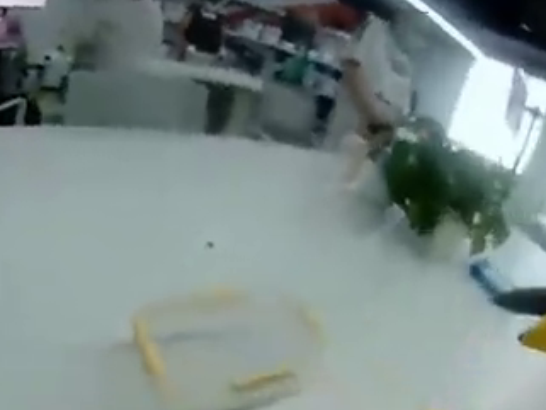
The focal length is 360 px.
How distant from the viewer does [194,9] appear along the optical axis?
13.138 feet

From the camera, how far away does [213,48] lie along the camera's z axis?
4.083 meters

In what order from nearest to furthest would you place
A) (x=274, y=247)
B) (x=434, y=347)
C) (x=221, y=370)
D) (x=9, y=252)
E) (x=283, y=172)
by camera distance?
(x=221, y=370), (x=9, y=252), (x=434, y=347), (x=274, y=247), (x=283, y=172)

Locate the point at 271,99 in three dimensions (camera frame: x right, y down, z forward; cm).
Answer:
(0.8, -92.5, 308.5)

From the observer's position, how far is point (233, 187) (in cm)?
79.7

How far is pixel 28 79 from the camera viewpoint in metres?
2.502

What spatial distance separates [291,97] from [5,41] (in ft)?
7.886

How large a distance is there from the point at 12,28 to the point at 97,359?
2932 mm

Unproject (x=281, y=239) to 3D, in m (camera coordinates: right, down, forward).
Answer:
(0.016, 0.061, 0.654)

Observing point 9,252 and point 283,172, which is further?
point 283,172

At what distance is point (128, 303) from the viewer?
38.8cm

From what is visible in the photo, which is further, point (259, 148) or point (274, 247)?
point (259, 148)

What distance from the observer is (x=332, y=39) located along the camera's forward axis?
17.153 ft

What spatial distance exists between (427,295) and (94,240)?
605 millimetres

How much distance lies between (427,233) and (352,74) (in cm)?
107.0

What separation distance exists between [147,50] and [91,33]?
1.286ft

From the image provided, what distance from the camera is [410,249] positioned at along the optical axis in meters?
0.830

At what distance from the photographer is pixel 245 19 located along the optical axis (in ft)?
16.049

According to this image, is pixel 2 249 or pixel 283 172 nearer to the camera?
pixel 2 249

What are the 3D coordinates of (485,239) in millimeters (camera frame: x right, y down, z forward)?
(561, 65, 824)

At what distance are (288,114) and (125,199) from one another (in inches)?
104.25

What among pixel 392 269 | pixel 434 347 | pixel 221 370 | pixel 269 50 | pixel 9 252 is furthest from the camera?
pixel 269 50

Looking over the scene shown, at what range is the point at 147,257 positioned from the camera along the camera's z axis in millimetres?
477
